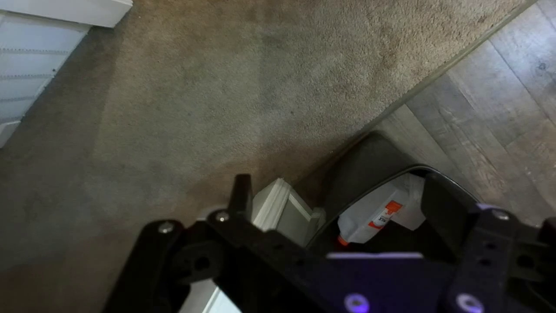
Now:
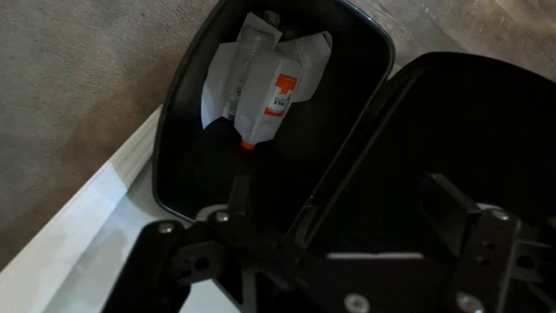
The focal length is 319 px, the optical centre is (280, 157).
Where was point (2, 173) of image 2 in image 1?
[142, 188]
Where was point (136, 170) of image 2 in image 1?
hidden
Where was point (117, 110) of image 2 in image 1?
[244, 172]
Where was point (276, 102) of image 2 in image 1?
[380, 219]
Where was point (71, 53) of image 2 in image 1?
[230, 123]
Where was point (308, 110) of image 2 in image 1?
[408, 238]
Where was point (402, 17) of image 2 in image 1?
[503, 172]
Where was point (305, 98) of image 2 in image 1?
[406, 225]
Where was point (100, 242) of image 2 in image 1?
hidden
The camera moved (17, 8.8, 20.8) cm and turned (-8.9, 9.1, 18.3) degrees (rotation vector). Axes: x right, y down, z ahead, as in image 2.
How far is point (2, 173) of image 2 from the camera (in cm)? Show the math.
Same point in image 1: (142, 188)
Lens distortion: small
Without the rotation = (142, 188) rotated by (8.9, -9.1, -18.3) degrees = (91, 193)
Parallax in x = 91 - 2 = 89 px
Pixels from centre = 91 - 280 = -189 px
Depth = (focal length * move right - pixels from centre * move ahead) / parallax = (319 * 17 - (-189) * 20.8) / 89 = (5423 - (-3931.2)) / 89 = 9354.2 / 89 = 105.1 cm
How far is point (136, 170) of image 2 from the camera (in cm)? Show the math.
Same point in image 1: hidden, so can't triangulate
Depth ≈ 62.7 cm
